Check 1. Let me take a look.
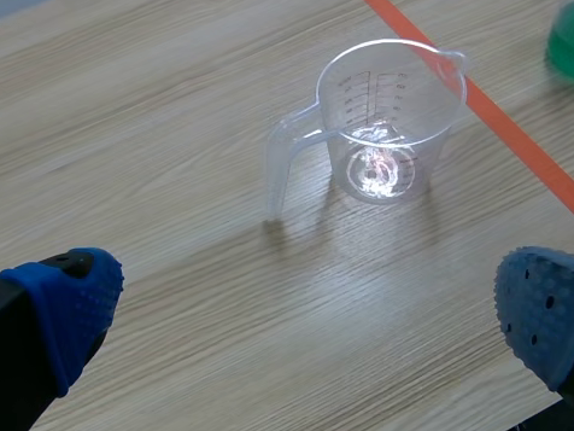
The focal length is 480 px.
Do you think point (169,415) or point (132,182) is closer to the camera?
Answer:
Point (169,415)
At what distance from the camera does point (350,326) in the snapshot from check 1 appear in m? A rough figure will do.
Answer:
0.31 m
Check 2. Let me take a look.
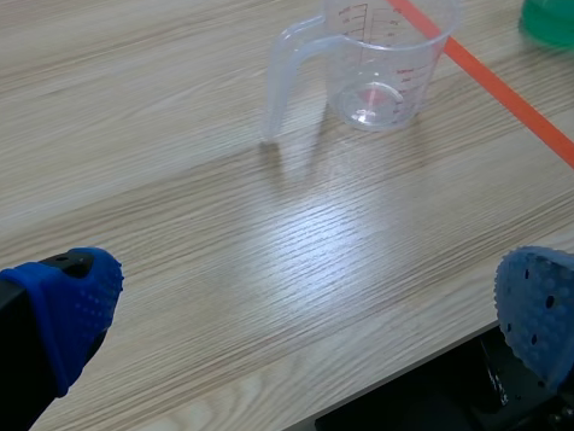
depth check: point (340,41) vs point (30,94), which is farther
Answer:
Point (30,94)
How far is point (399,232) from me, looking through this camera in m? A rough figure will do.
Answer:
0.33 m
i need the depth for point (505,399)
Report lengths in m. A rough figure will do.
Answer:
0.47 m
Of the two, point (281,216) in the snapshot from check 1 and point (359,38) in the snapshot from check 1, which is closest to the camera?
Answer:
Point (281,216) in the snapshot from check 1
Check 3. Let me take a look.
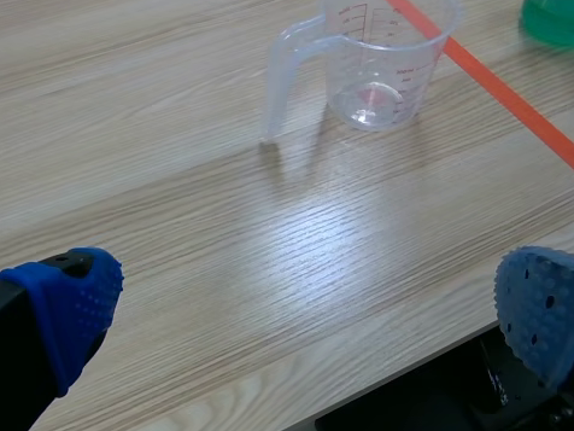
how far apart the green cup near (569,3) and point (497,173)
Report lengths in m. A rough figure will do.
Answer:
0.18 m
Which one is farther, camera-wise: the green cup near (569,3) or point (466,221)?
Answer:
The green cup near (569,3)
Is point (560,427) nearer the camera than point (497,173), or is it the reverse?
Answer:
Point (497,173)
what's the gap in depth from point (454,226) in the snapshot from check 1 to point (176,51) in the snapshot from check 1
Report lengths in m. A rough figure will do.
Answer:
0.13 m
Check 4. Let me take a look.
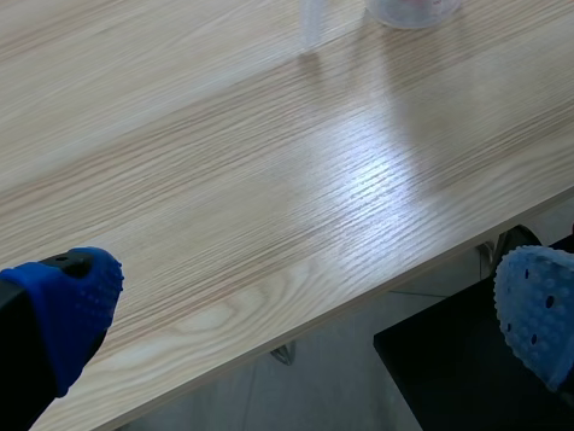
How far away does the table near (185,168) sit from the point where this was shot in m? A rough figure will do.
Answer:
0.34 m
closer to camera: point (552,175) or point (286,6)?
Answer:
Point (552,175)
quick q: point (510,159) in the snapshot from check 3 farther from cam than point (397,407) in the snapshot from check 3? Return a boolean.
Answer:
False
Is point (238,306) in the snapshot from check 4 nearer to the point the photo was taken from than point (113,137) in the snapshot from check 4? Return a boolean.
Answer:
True
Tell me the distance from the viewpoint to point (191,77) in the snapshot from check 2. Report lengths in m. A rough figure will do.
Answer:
0.43 m
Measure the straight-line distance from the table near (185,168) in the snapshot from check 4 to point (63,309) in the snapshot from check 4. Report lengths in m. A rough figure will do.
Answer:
0.26 m
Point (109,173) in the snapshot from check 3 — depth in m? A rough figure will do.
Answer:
0.36 m
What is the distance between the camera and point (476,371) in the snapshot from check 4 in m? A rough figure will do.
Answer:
0.45 m
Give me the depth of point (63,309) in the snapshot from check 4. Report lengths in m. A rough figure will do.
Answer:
0.09 m
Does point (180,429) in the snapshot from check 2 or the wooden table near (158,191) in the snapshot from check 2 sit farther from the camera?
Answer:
The wooden table near (158,191) in the snapshot from check 2
